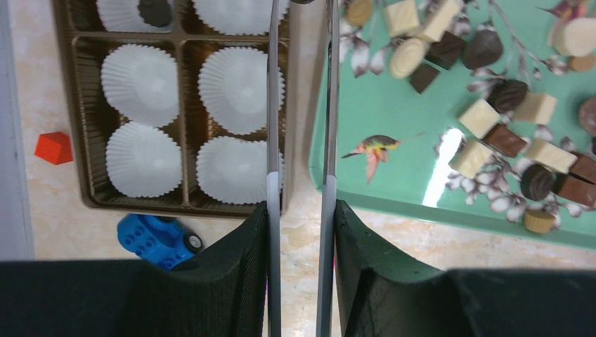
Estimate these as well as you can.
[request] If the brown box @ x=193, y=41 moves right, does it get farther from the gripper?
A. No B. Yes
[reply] A
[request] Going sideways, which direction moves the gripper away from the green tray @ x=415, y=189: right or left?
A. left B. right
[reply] A
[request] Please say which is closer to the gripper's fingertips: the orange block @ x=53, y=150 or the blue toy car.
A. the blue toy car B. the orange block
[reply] A
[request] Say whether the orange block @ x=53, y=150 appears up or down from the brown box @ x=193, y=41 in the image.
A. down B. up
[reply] A
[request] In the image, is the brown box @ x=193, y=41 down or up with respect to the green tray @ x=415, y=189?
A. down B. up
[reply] B
